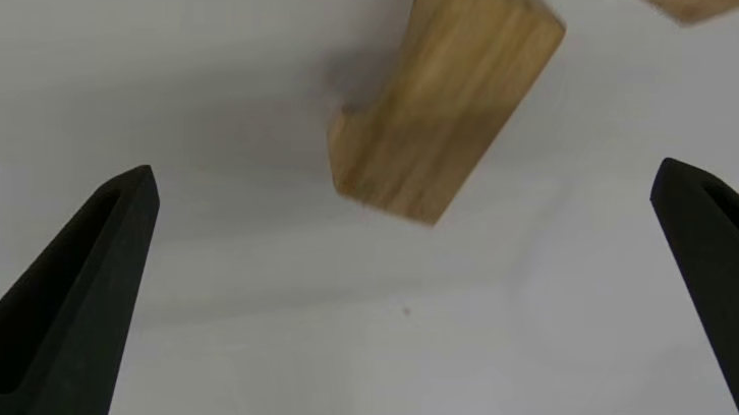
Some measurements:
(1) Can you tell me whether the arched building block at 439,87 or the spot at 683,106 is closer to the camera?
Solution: The arched building block at 439,87.
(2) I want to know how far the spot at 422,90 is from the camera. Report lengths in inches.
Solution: 5.8 in.
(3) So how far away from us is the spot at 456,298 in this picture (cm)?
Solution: 23.0 cm.
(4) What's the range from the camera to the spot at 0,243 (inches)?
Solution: 7.6 in.
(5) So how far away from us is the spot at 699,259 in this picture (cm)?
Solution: 11.0 cm.
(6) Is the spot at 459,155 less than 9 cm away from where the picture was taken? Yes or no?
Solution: No.
